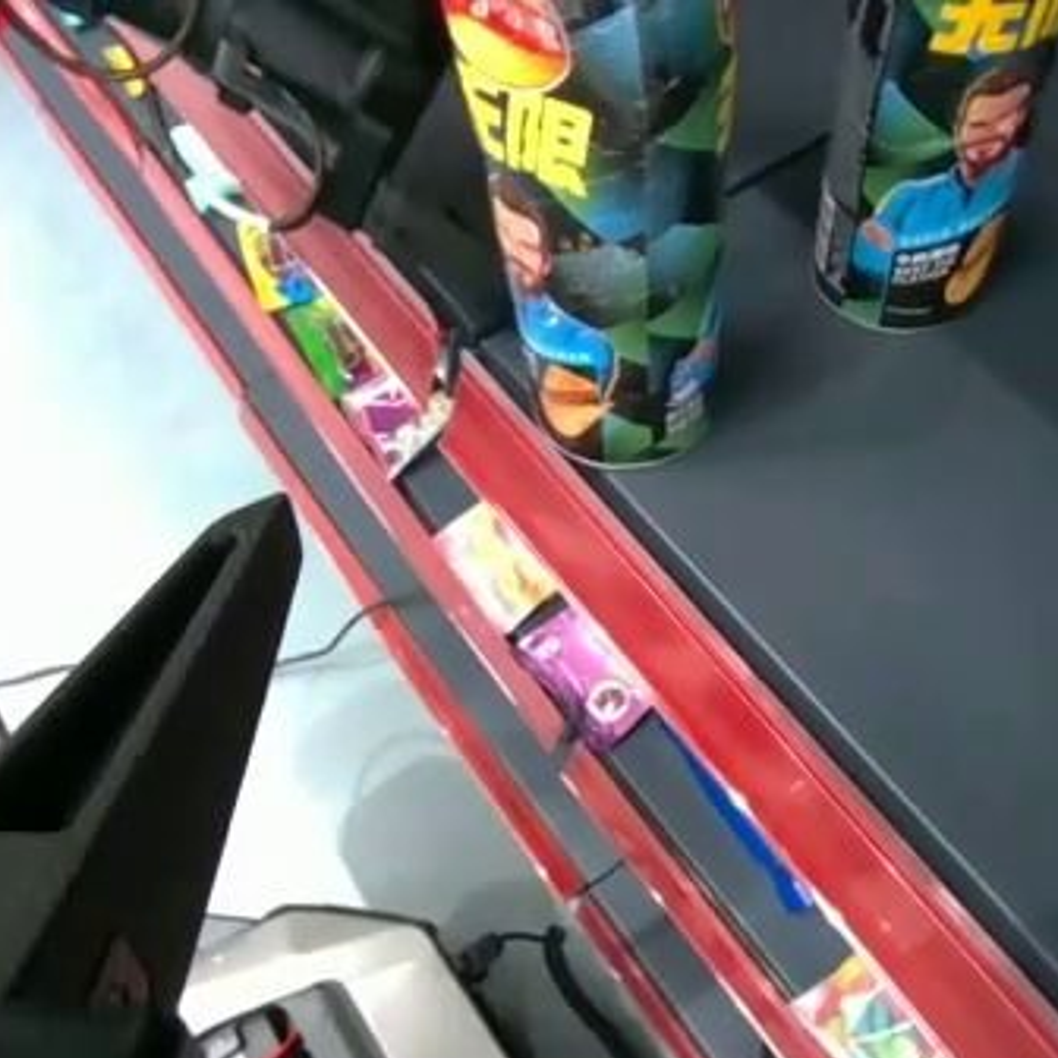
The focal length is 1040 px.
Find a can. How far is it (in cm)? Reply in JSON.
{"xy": [946, 61], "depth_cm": 28.4}
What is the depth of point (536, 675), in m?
0.770
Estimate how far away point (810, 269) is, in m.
0.400
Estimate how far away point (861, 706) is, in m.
0.307
